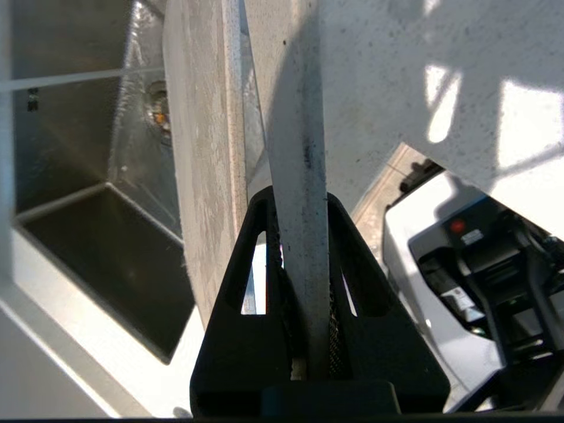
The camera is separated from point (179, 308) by 67.6 cm.
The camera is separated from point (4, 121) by 53.6 cm.
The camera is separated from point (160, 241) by 76.7 cm.
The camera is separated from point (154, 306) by 66.2 cm.
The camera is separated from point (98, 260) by 69.1 cm.
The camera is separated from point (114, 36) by 58.6 cm.
